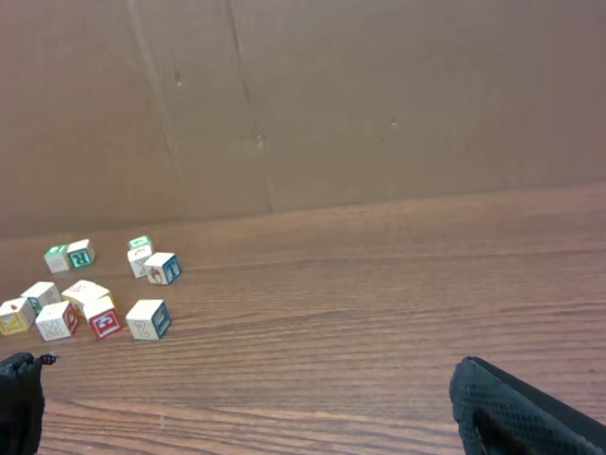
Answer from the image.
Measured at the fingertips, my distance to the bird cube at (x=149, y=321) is 34.2 cm.
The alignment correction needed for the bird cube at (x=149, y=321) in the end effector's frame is 11.0 cm to the left and 18.9 cm down.
